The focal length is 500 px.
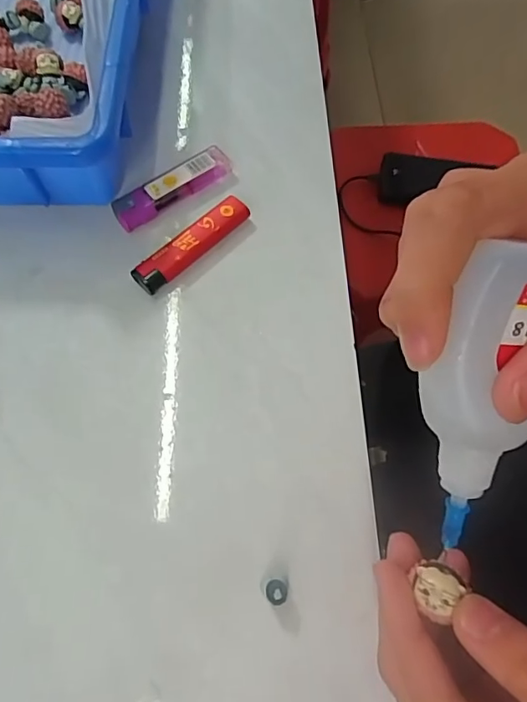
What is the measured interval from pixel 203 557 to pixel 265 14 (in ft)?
1.299

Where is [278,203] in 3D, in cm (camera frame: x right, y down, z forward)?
(0.8, -9.5, 31.3)

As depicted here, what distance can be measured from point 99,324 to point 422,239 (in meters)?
0.199

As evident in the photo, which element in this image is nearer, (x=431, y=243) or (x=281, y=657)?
(x=431, y=243)

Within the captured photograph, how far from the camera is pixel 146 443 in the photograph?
0.251 metres

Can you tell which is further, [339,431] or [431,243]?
[339,431]

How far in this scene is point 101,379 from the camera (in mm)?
263

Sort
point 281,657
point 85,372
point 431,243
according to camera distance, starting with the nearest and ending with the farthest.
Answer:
1. point 431,243
2. point 281,657
3. point 85,372

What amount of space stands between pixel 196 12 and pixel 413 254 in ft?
1.172

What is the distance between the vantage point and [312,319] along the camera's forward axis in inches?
11.05

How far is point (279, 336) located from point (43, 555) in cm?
15.8

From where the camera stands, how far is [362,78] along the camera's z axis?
1.743 metres

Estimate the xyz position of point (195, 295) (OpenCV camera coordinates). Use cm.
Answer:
(-4.1, -3.3, 28.2)

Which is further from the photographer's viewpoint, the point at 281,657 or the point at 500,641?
the point at 281,657

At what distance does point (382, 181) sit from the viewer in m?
0.689

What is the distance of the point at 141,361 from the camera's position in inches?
10.55

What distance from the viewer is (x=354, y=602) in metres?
0.225

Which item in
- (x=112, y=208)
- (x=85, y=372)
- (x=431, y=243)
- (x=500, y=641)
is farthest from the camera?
(x=112, y=208)

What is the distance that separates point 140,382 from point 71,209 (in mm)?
122

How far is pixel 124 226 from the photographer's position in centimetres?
29.4

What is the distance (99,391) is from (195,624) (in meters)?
0.120

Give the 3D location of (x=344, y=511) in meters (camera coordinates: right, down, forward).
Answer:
(0.036, 0.074, 0.241)

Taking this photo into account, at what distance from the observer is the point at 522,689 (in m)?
0.156
